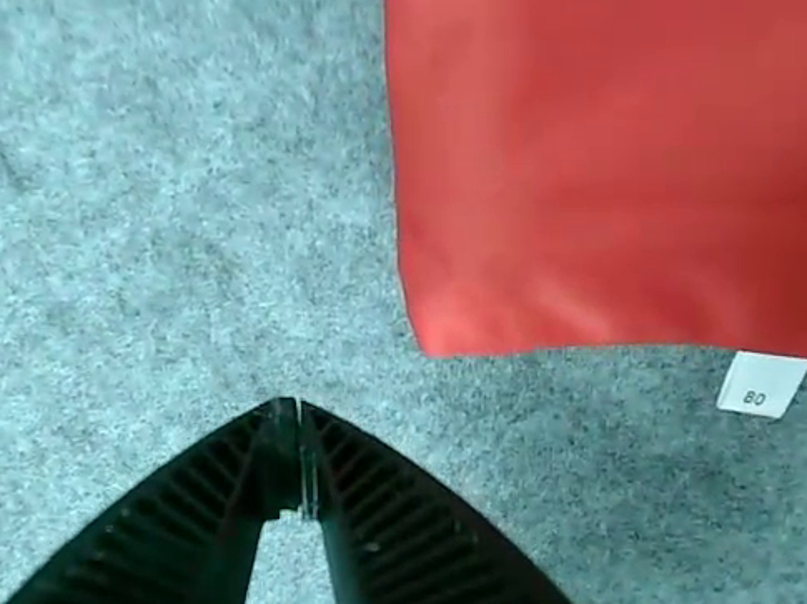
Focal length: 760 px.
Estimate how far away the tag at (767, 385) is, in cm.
19.3
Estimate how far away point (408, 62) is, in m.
0.16
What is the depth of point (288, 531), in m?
0.21
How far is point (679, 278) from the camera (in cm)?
17.4
